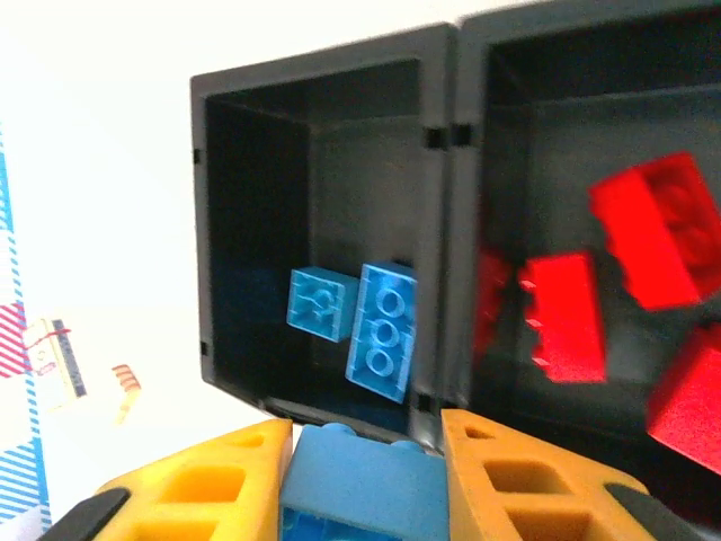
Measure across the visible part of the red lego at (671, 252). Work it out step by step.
True size ≈ 4.9 cm
Edge pixels: (636, 167), (693, 303)
Apparent size = √((693 − 636)² + (303 − 167)²) = 147 px
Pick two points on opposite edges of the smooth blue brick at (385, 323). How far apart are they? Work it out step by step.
True size ≈ 6.5 cm
Edge pixels: (374, 392), (395, 264)
Apparent size = √((395 − 374)² + (392 − 264)²) = 130 px
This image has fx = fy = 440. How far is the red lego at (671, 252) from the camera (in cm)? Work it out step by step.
Depth = focal length × true size ÷ apparent size = 440 × 4.9 ÷ 147 = 14.7 cm
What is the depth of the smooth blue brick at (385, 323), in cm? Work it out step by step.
Depth = focal length × true size ÷ apparent size = 440 × 6.5 ÷ 130 = 22.0 cm
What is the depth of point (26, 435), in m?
0.539
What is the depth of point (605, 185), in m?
0.158
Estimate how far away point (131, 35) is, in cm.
33.1
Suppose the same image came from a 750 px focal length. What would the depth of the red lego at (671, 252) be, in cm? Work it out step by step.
Depth = focal length × true size ÷ apparent size = 750 × 4.9 ÷ 147 = 25.0 cm
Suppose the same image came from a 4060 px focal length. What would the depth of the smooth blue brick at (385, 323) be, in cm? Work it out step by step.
Depth = focal length × true size ÷ apparent size = 4060 × 6.5 ÷ 130 = 203.0 cm
